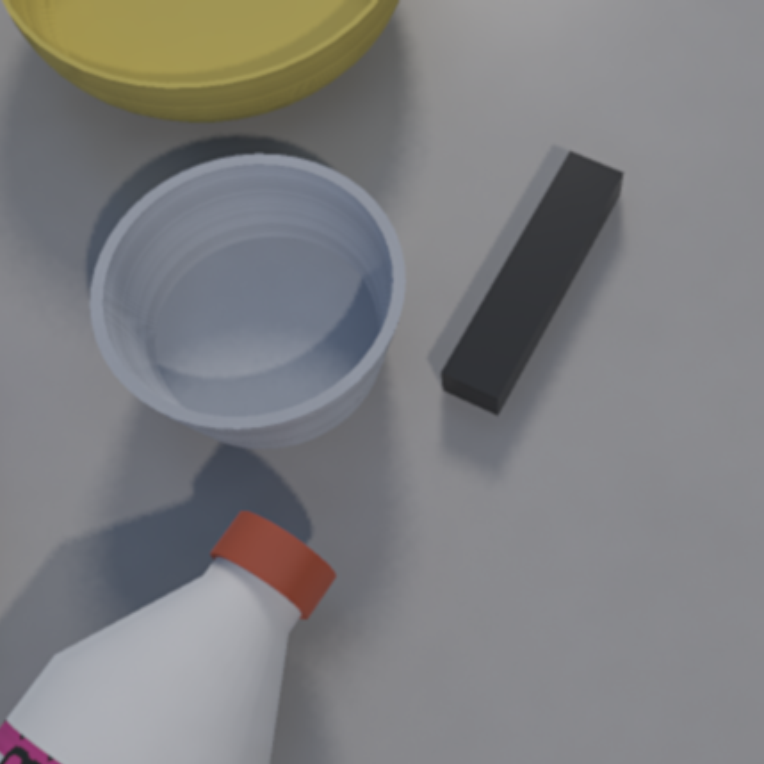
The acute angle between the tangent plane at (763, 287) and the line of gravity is 90 degrees.
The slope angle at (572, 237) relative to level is 1 degree.
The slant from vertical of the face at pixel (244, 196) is 14 degrees.
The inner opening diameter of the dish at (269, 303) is 8 cm.
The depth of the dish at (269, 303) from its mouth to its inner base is 3 cm.
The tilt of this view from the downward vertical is 26 degrees.
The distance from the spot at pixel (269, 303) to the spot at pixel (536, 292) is 8 cm.
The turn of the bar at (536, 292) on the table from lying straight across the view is 61 degrees.
